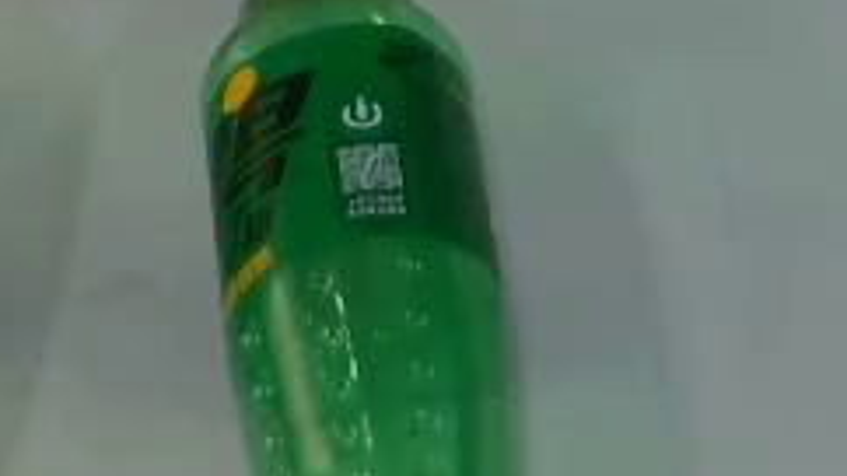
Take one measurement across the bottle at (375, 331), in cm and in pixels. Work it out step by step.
Physical span ≈ 5.5 cm
Endpoints: (227, 342), (503, 322)
Span in the image = sqrt((503 - 227)^2 + (342 - 322)^2) = 277 px
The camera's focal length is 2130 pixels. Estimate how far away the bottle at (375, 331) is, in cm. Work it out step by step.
Depth = focal length * physical span / span in the image = 2130 * 5.5 / 277 = 42.3 cm
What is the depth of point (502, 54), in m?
0.53
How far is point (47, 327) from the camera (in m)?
0.49
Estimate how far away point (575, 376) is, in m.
0.47
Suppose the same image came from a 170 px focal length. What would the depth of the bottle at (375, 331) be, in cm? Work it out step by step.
Depth = focal length * physical span / span in the image = 170 * 5.5 / 277 = 3.4 cm
